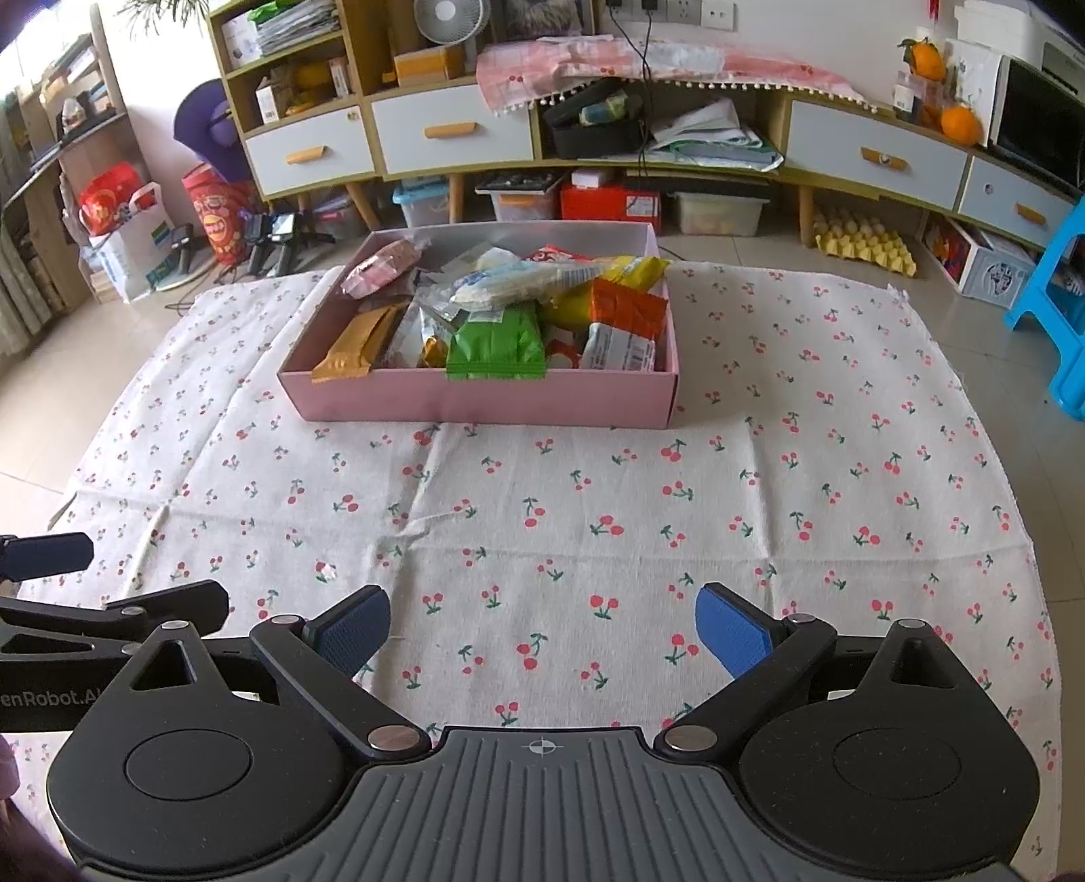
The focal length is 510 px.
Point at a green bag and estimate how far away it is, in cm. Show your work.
Position in the image: (499, 343)
Edge pixels: (447, 356), (542, 338)
Apparent size = sqrt((542 - 447)^2 + (356 - 338)^2) = 97 px
Real size: about 5.4 cm
Depth = focal length * real size / apparent size = 510 * 5.4 / 97 = 28.4 cm
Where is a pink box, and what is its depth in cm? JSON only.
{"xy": [489, 404], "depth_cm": 29.6}
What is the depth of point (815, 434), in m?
0.287
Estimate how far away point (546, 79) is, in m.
0.797
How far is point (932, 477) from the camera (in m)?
0.253
